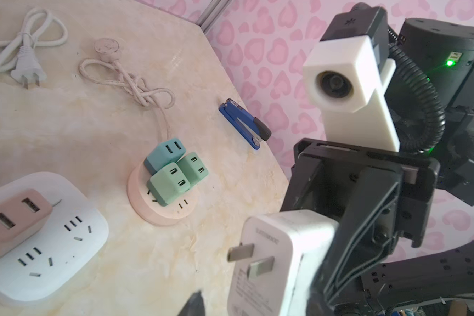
1. Rotate the picture 90 degrees anticlockwise: which edge, top or bottom, is the white power strip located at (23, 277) now closer to?
bottom
2. Would a small leftward shift of the gripper, as seen by the wrist camera, take it toward or away from the white power strip?
toward
